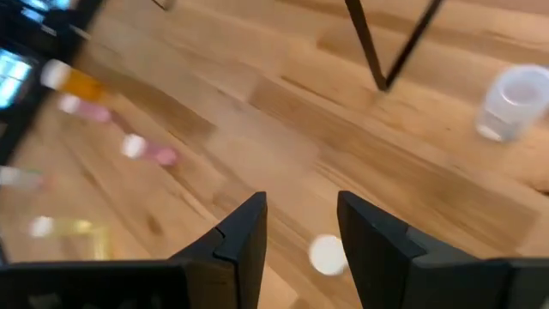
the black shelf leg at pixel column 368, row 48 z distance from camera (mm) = 207
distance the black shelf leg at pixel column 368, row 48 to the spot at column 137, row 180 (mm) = 348
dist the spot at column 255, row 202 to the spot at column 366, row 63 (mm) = 242
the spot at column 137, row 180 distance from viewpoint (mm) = 394
